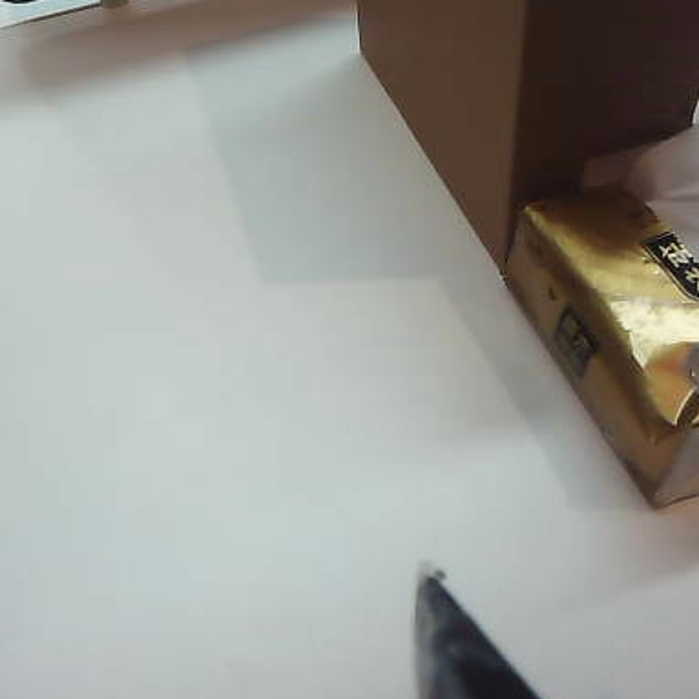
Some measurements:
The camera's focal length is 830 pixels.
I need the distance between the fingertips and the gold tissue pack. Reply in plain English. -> The gold tissue pack lies roughly 11.1 inches from the fingertips.
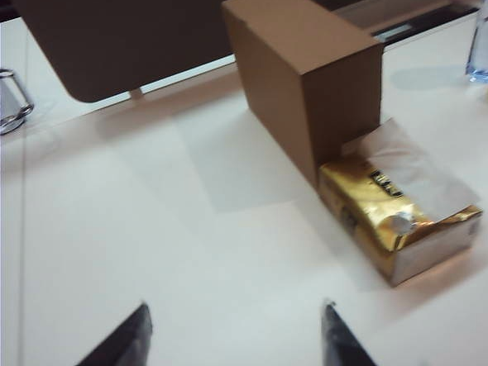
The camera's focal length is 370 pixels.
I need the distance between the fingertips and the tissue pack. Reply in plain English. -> The tissue pack lies roughly 10.7 inches from the fingertips.
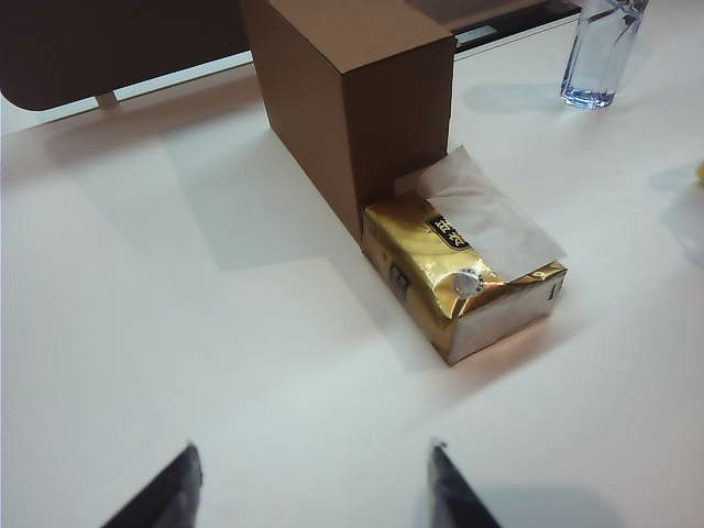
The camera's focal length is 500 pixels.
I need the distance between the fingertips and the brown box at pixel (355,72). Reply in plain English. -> The brown box at pixel (355,72) lies roughly 11.3 inches from the fingertips.
